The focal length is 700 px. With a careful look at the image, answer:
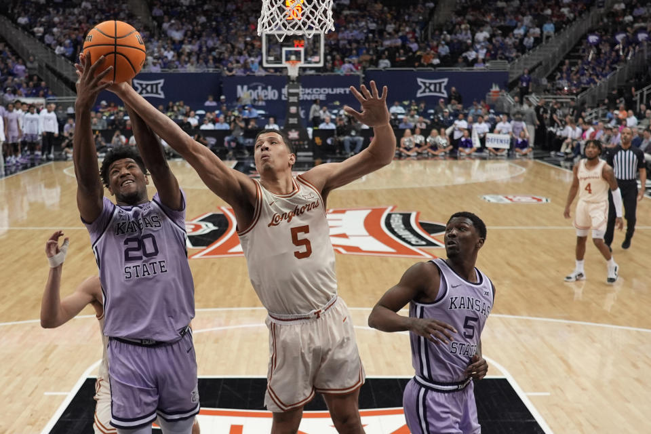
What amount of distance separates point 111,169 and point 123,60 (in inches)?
22.3

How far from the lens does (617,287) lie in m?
8.55

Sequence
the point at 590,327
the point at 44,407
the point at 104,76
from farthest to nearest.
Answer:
the point at 590,327 → the point at 44,407 → the point at 104,76

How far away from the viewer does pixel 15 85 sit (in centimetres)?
2630

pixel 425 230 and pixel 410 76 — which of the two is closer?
pixel 425 230

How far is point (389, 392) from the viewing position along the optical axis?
5602mm

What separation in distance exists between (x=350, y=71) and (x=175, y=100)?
6849mm

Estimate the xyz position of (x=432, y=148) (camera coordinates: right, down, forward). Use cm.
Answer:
(356, -229, 2320)

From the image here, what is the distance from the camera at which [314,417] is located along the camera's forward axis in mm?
5199

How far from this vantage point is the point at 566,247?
10625 millimetres

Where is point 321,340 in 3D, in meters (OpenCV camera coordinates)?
(-0.02, 0.64, 3.59)

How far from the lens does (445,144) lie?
23172 mm

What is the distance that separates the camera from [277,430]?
12.2 ft

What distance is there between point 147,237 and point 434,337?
1.47 meters

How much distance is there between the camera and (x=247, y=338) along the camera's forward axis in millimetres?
6863

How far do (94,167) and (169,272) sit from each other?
0.62 meters

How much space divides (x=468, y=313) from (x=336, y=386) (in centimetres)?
79

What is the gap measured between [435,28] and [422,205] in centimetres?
2043

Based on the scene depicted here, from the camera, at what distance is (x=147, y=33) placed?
102 feet

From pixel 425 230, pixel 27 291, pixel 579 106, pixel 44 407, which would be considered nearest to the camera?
pixel 44 407

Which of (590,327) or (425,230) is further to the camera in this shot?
(425,230)

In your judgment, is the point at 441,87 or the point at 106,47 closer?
the point at 106,47

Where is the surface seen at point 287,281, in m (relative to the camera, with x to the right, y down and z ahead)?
(-0.19, 0.33, 3.56)
